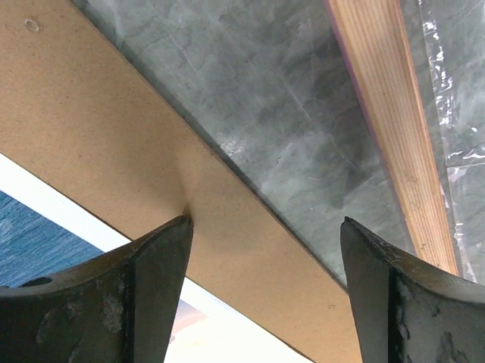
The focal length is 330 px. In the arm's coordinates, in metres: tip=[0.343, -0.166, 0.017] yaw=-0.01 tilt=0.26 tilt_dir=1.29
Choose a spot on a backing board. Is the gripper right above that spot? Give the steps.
Backing board: at (72, 136)
Going straight down, the gripper lands at: (264, 212)
Error right in the picture ≈ -0.071 m
Error up in the picture ≈ 0.044 m
Picture right, in the arm's axes = (cos(yaw), sin(yaw)) = (cos(-0.01), sin(-0.01)) = (1.000, -0.010)
Picture up, in the arm's axes = (-sin(yaw), cos(yaw)) = (0.010, 1.000)
Move = error right · picture right + error up · picture up = -0.071 · (1.000, -0.010) + 0.044 · (0.010, 1.000) = (-0.071, 0.045) m
Target = tip + move = (0.343, -0.166) + (-0.071, 0.045) = (0.272, -0.121) m
Length of the move = √((-0.071)² + 0.045²) = 0.084 m
Lined up (within 0.02 m)? 0.084 ≥ 0.02, so no
